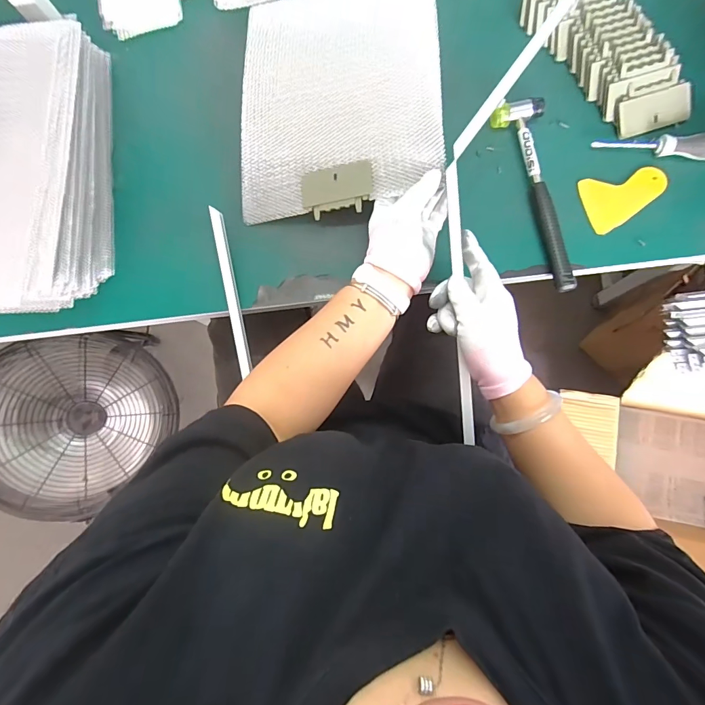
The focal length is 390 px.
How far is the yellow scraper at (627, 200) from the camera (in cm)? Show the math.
Opposite edges: (583, 210), (667, 178)
Real size: about 10.8 cm
Size in pixels = sqrt((667 - 583)^2 + (210 - 178)^2) = 90 px
Distance from the camera = focal length * real size / size in pixels = 390 * 10.8 / 90 = 46.8 cm
